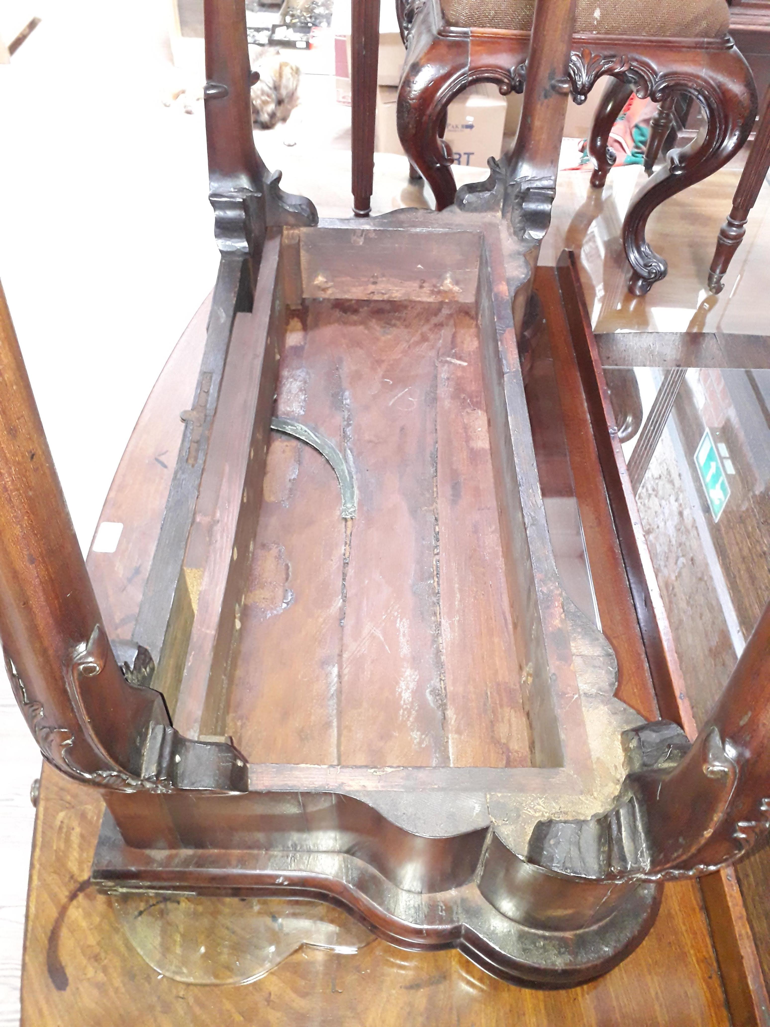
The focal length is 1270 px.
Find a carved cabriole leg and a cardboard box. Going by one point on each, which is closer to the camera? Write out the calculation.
Carved cabriole leg: pixel (695, 158), depth ≈ 223.0 cm
Cardboard box: pixel (461, 124), depth ≈ 284.6 cm
Compare the depths: 223.0 < 284.6
Closer: carved cabriole leg
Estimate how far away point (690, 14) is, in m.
2.083
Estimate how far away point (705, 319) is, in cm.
242.5
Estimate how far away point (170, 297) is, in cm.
255.2
